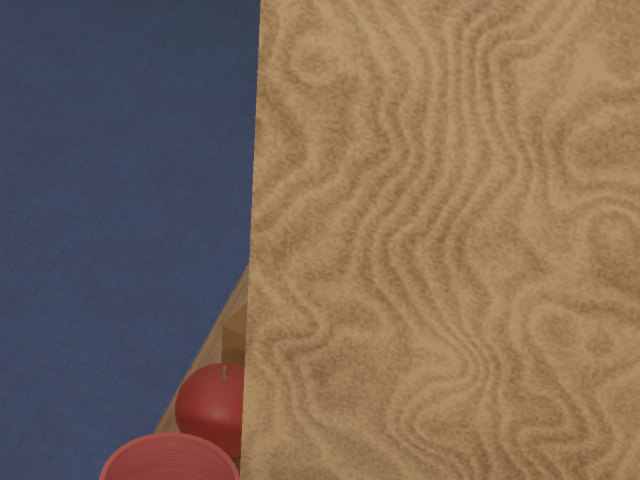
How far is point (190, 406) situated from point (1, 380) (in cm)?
119.8

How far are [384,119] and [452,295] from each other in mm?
109

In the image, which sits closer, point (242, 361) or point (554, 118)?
point (554, 118)

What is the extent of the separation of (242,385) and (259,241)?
0.891ft

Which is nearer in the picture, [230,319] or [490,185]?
[490,185]

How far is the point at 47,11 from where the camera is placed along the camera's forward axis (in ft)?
10.333

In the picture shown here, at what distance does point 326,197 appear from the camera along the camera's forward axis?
1200 mm

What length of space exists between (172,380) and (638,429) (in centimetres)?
148.0

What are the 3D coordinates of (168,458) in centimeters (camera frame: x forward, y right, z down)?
(143.4, -9.0, 12.9)

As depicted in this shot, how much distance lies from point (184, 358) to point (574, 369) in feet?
4.945

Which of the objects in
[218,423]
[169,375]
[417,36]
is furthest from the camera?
[169,375]

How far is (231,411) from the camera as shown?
4.864 ft

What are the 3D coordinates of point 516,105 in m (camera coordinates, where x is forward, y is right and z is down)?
(1.121, 0.091, -0.062)

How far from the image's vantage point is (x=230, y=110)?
301.9 centimetres

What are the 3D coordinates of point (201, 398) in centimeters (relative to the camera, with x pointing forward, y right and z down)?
(148.6, -7.3, 9.7)

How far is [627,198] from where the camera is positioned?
1133mm

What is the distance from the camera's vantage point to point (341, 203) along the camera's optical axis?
47.20 inches

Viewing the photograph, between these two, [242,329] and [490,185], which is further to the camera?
[242,329]

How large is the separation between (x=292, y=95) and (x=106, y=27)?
6.540ft

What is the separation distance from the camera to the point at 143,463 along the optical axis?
1.432 m

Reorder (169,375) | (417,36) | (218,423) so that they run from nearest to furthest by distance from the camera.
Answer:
(417,36) < (218,423) < (169,375)

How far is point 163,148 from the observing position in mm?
2959

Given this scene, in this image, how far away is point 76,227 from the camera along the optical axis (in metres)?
2.845
